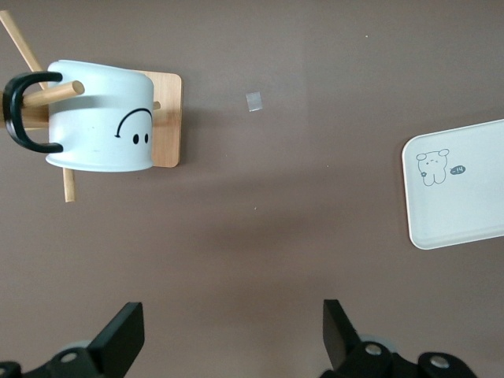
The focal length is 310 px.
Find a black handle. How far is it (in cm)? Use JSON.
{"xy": [14, 88], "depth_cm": 20.6}
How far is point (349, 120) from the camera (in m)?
0.535
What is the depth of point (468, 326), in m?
0.617
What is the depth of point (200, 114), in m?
0.531
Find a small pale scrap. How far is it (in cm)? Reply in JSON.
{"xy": [254, 101], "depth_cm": 52.8}
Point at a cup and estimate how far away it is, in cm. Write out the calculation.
Location: (100, 127)
Endpoints: (77, 169), (78, 61)
Size in pixels = √((78 − 77)² + (169 − 61)²) = 108 px
True size ≈ 8.2 cm
Distance from the camera = focal length × true size ÷ size in pixels = 310 × 8.2 ÷ 108 = 23.5 cm
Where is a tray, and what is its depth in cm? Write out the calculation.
Location: (452, 167)
Endpoints: (452, 129), (462, 242)
Size in pixels = √((462 − 452)² + (242 − 129)²) = 113 px
True size ≈ 21.8 cm
Distance from the camera = focal length × true size ÷ size in pixels = 310 × 21.8 ÷ 113 = 59.8 cm
